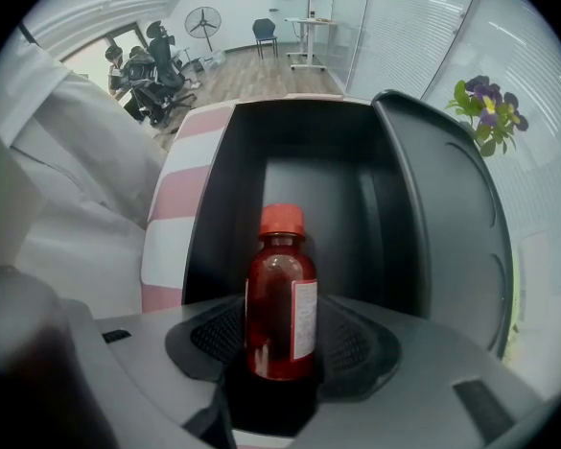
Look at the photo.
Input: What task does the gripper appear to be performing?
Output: The gripper appears to be placing a bottle into a black box or removing it from the box.
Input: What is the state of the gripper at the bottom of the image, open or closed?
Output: The gripper is closed around an object.
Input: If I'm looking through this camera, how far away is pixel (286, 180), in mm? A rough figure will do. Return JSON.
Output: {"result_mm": 134}
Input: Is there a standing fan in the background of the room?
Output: Yes, a standing fan is visible in the background.
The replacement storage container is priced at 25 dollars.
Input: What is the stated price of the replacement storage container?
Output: 25 dollars
